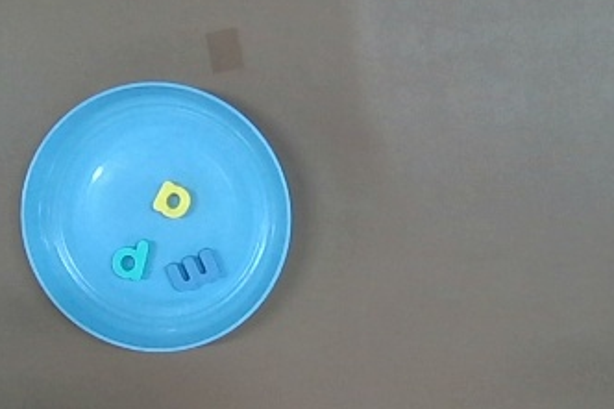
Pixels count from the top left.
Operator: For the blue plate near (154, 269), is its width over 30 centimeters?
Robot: no
